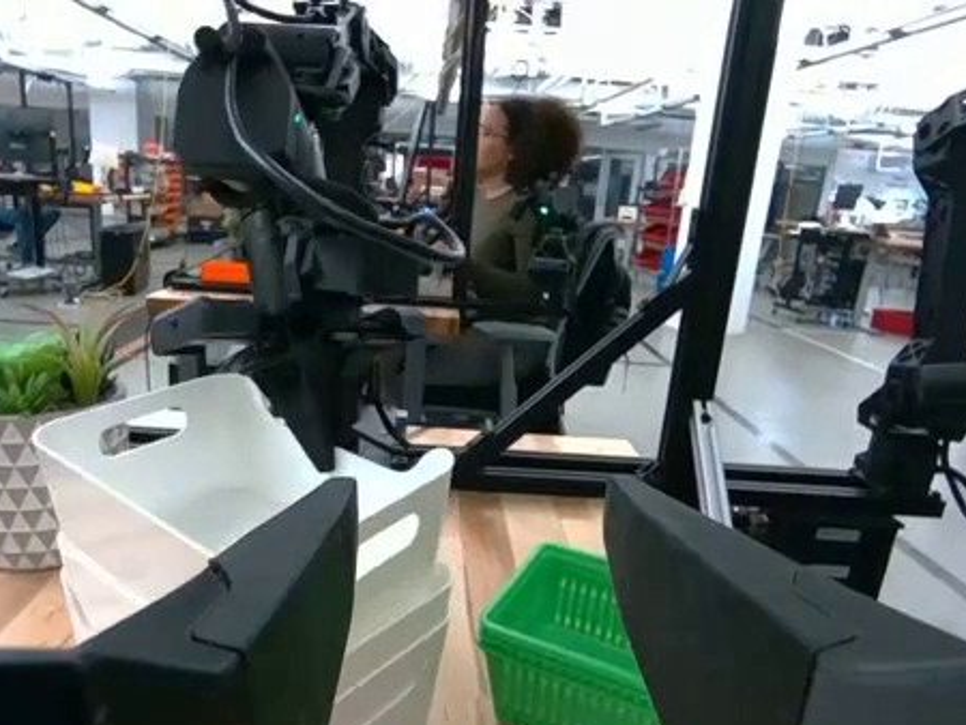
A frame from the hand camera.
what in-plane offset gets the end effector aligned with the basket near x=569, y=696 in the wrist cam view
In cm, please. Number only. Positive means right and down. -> +6.5, +22.7
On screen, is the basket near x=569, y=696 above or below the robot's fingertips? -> below
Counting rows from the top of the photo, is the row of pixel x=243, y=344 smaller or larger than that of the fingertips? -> smaller
